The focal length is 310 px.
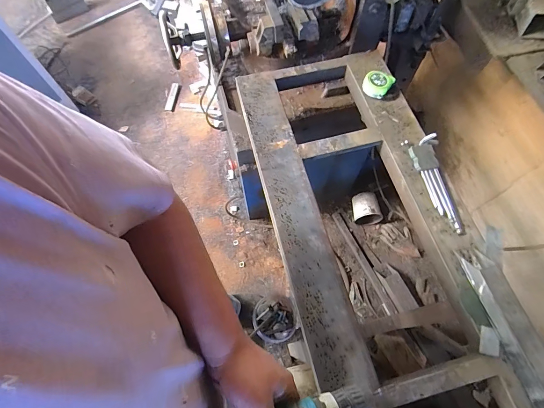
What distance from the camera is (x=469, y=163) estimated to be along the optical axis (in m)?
1.24

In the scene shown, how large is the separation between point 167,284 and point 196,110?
1551 millimetres

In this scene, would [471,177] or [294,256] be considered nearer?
[294,256]

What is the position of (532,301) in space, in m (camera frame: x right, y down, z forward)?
(0.887, 0.332, 1.061)

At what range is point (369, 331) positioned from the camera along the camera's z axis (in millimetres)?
1007

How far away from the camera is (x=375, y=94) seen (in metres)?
0.74

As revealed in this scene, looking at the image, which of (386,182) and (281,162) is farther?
(386,182)

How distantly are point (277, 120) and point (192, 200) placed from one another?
957 millimetres

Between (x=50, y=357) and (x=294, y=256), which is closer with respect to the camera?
(x=50, y=357)

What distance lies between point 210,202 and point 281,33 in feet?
3.06

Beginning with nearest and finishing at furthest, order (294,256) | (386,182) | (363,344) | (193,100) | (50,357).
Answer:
(50,357), (363,344), (294,256), (386,182), (193,100)

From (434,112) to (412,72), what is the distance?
0.27m

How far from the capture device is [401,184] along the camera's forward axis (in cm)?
67.9

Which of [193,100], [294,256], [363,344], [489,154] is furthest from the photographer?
[193,100]

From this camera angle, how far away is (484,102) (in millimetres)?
1092

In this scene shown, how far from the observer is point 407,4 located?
871 mm

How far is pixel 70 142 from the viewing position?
0.774 feet

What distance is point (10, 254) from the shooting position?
0.17 metres

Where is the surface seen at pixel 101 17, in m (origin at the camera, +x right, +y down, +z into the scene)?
(-1.078, -1.180, 1.970)

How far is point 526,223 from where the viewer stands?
1025mm

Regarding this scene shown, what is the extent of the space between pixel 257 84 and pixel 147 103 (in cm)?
124.2

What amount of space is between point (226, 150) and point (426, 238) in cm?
120.2

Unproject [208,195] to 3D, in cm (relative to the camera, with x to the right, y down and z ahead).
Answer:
(-32.3, -4.1, 158.3)
